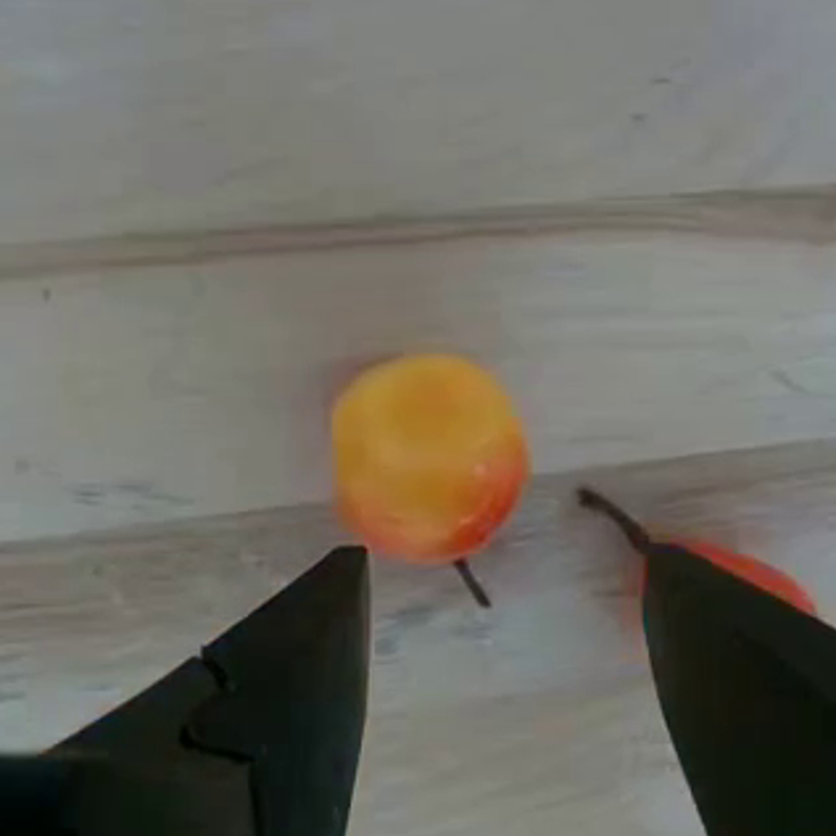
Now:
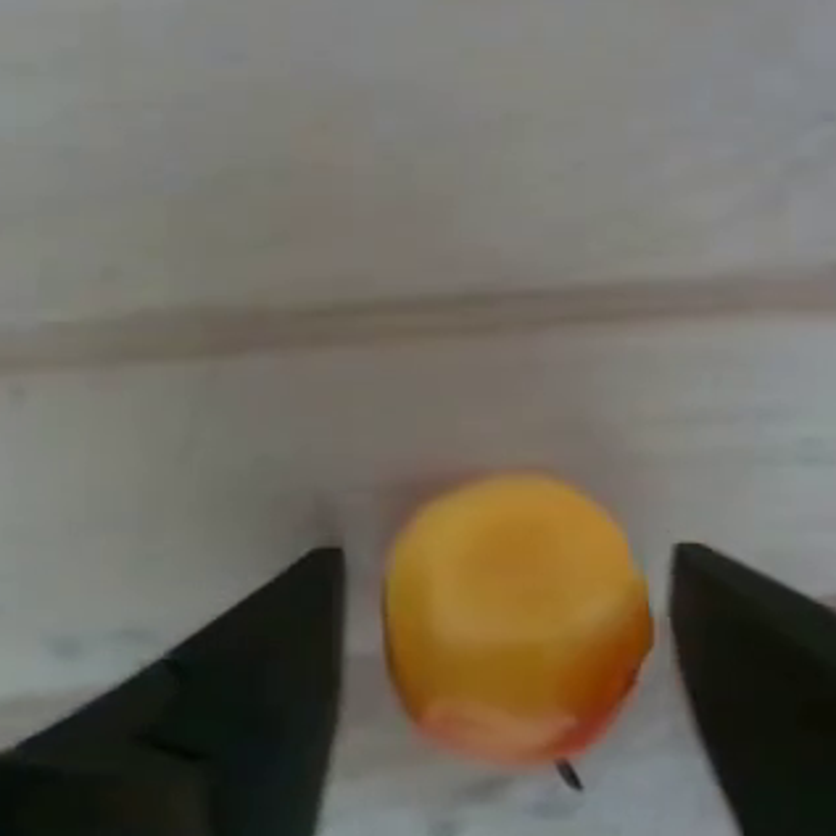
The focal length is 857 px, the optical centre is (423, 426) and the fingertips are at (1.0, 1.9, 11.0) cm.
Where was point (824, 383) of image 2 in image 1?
[665, 287]
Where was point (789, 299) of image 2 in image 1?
[636, 221]
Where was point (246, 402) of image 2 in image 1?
[221, 298]
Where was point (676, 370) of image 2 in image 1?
[550, 276]
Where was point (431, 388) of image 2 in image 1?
[361, 286]
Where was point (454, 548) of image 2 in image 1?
[384, 405]
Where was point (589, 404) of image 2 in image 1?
[482, 301]
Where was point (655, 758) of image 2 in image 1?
[550, 590]
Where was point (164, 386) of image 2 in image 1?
[158, 286]
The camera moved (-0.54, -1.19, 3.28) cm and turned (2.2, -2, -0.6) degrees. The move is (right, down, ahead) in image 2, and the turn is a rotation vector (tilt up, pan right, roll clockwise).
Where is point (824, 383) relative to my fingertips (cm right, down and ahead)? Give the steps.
Same point in image 1: (665, 287)
Lens distortion: small
With the camera's turn undone = (665, 287) rotated by (-2.2, 2, 0.6) degrees = (698, 322)
Parallax in x = 698 - 824 = -126 px
Pixels from centre = 698 - 423 = 275 px
Depth = (focal length × move right - pixels from centre × move ahead) / parallax = (857 × (-0.54) - 275 × 3.28) / (-126) = (-462.78 - 902) / (-126) = -1364.78 / (-126) = 10.8 cm
Right of the camera = (x - centre x) × depth / focal length = (824 - 423) × 10.8 / 857 = 5.1 cm
Down from the camera = (y - centre y) × depth / focal length = (383 - 426) × 10.8 / 857 = -0.5 cm
Offset = (right, down, depth) - fingertips = (5.1, -0.5, 10.8) - (1.0, 1.9, 11.0) = (4.1, -2.4, -0.2) cm
Between the fingers? no
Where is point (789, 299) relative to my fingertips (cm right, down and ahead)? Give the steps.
Same point in image 1: (636, 221)
Lens distortion: small
With the camera's turn undone = (636, 221) rotated by (-2.2, 2, 0.6) degrees = (668, 256)
Parallax in x = 668 - 789 = -121 px
Pixels from centre = 668 - 423 = 245 px
Depth = (focal length × move right - pixels from centre × move ahead) / parallax = (857 × (-0.54) - 245 × 3.28) / (-121) = (-462.78 - 803.6) / (-121) = -1266.38 / (-121) = 10.5 cm
Right of the camera = (x - centre x) × depth / focal length = (789 - 423) × 10.5 / 857 = 4.5 cm
Down from the camera = (y - centre y) × depth / focal length = (299 - 426) × 10.5 / 857 = -1.6 cm
Offset = (right, down, depth) - fingertips = (4.5, -1.6, 10.5) - (1.0, 1.9, 11.0) = (3.5, -3.5, -0.5) cm
Between the fingers? no
